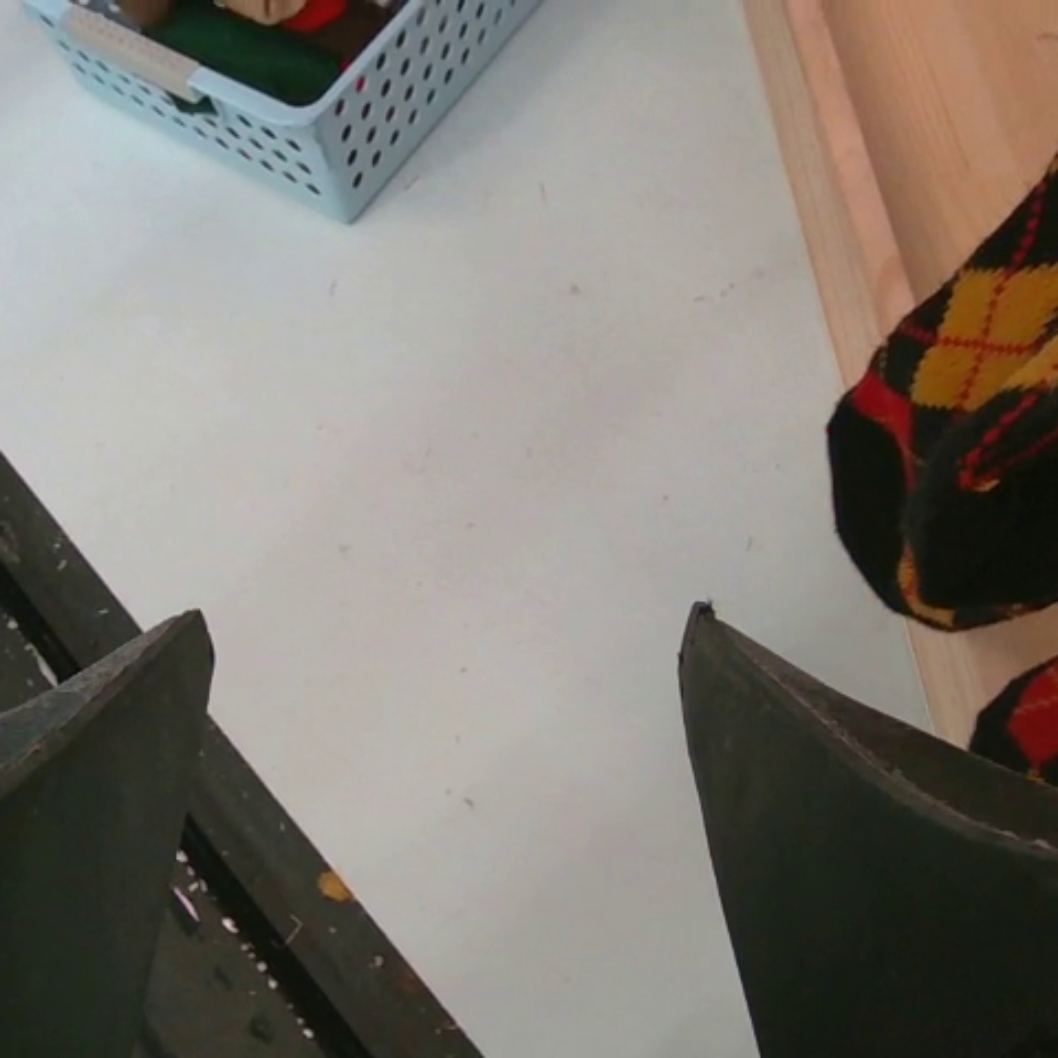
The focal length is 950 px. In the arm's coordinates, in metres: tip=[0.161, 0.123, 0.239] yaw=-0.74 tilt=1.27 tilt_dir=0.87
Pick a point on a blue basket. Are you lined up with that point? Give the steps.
Blue basket: at (325, 148)
Where the gripper would land, going straight down: (523, 794)
Gap right in the picture: about -0.076 m
Gap up in the picture: about 0.268 m
Picture right, in the arm's axes = (cos(yaw), sin(yaw)) = (cos(-0.74), sin(-0.74)) = (0.738, -0.674)
Picture up, in the arm's axes = (-sin(yaw), cos(yaw)) = (0.674, 0.738)
Move = gap right * picture right + gap up * picture up = -0.076 * (0.738, -0.674) + 0.268 * (0.674, 0.738) = (0.125, 0.249) m
New position = tip + move = (0.161, 0.123) + (0.125, 0.249) = (0.286, 0.372) m
Distance to move = sqrt(0.125^2 + 0.249^2) = 0.279 m
Lined up (within 0.02 m)? 0.279 >= 0.02, so no
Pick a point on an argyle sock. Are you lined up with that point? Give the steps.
Argyle sock: at (962, 380)
Where the gripper would land, going straight down: (523, 794)
Gap right in the picture: about 0.106 m
Gap up in the picture: about 0.065 m
Picture right, in the arm's axes = (cos(yaw), sin(yaw)) = (cos(-0.74), sin(-0.74)) = (0.738, -0.674)
Picture up, in the arm's axes = (-sin(yaw), cos(yaw)) = (0.674, 0.738)
Move = gap right * picture right + gap up * picture up = 0.106 * (0.738, -0.674) + 0.065 * (0.674, 0.738) = (0.122, -0.023) m
New position = tip + move = (0.161, 0.123) + (0.122, -0.023) = (0.283, 0.100) m
Distance to move = sqrt(0.122^2 + (-0.023)^2) = 0.124 m
Lined up (within 0.02 m)? 0.124 >= 0.02, so no
